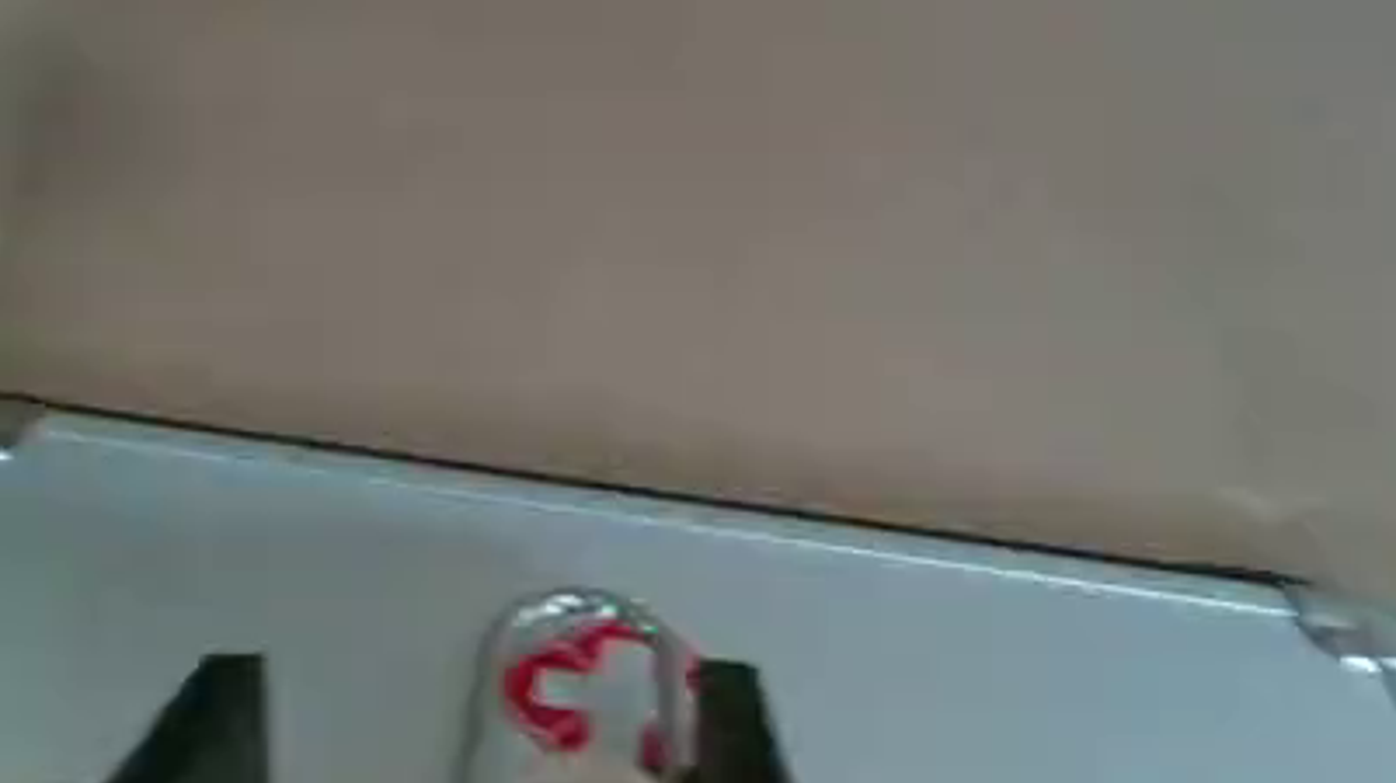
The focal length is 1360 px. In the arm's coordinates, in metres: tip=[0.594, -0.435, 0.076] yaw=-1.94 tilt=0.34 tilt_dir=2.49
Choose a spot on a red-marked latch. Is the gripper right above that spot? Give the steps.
Red-marked latch: at (583, 697)
Spot straight below the gripper: (554, 390)
Offset right in the image: about 0.011 m
Offset up in the image: about -0.009 m
Image right, in the arm's axes = (cos(yaw), sin(yaw)) = (cos(-1.94), sin(-1.94)) = (-0.361, -0.933)
Image up, in the arm's axes = (-sin(yaw), cos(yaw)) = (0.933, -0.361)
Move = offset right * image right + offset up * image up = 0.011 * (-0.361, -0.933) + (-0.009) * (0.933, -0.361) = (-0.012, -0.007) m
Target = tip + move = (0.594, -0.435) + (-0.012, -0.007) = (0.582, -0.442) m
Length of the move = sqrt((-0.012)^2 + (-0.007)^2) = 0.014 m
Lined up (within 0.02 m)? 0.014 < 0.02, so yes
